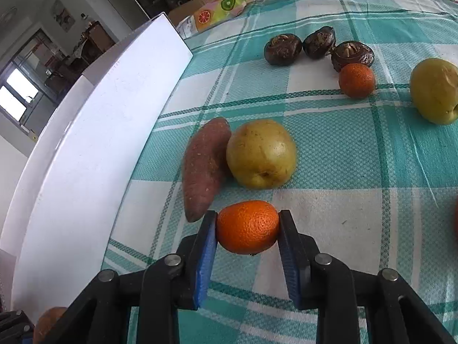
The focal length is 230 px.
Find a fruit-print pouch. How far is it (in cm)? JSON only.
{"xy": [221, 7], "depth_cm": 38.5}
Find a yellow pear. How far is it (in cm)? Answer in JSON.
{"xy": [262, 154], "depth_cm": 13.7}
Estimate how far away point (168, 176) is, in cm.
21.9
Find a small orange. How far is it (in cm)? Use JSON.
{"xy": [248, 227], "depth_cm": 10.5}
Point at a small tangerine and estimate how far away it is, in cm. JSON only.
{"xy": [357, 81], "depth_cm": 15.8}
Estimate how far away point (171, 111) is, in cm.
28.6
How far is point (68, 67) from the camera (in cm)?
295.9
